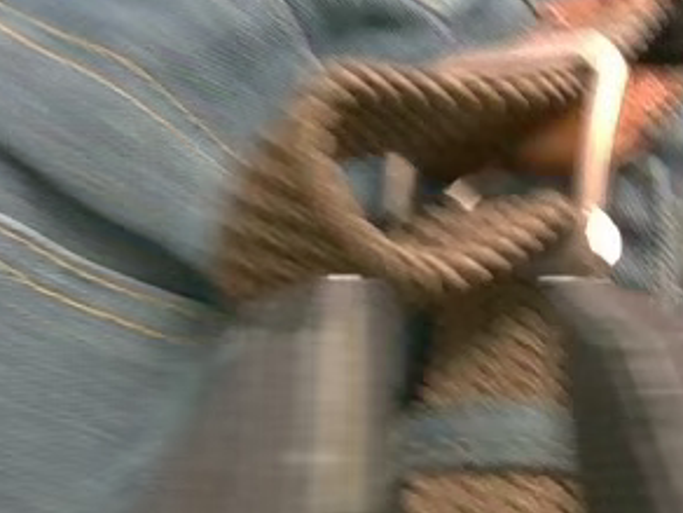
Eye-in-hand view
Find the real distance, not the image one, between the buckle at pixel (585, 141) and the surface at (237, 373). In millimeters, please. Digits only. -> 87
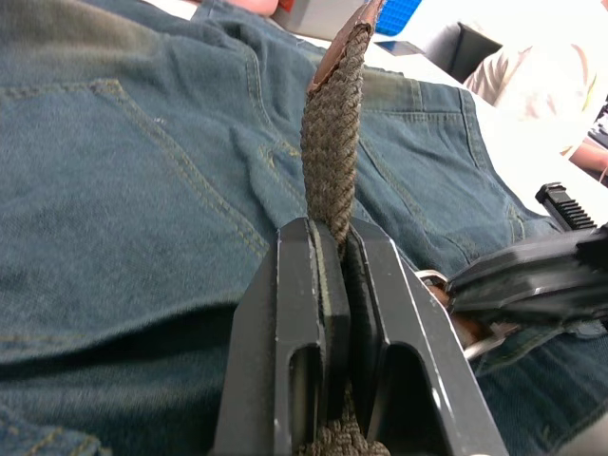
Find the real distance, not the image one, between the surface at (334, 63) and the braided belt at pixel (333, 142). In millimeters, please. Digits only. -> 19
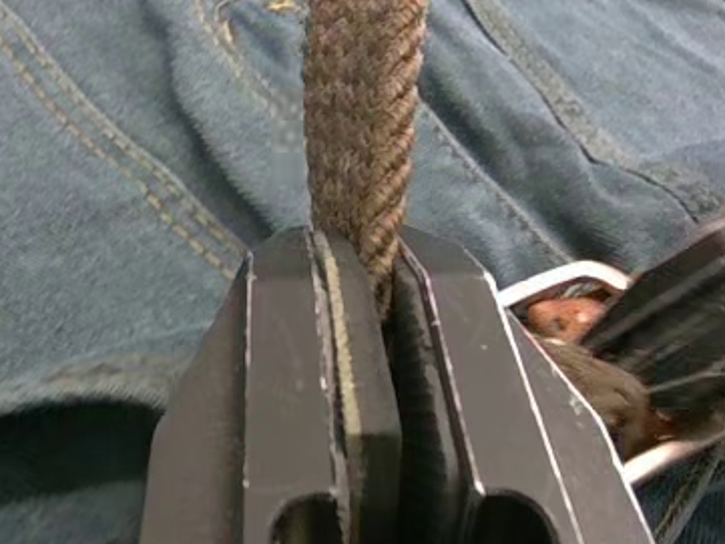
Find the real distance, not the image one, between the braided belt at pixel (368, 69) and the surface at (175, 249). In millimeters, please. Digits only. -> 100
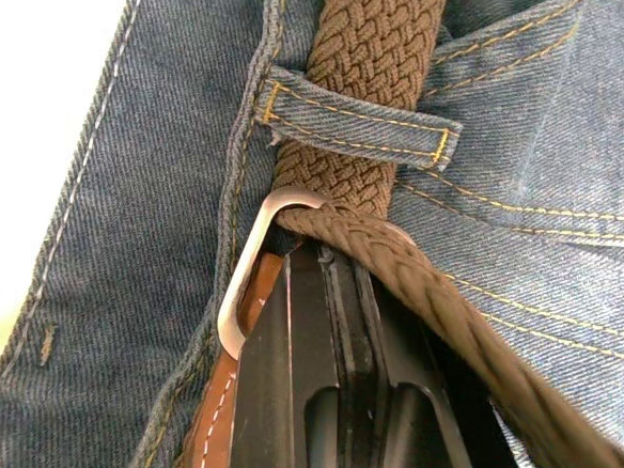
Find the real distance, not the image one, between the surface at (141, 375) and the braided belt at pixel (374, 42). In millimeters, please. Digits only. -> 93
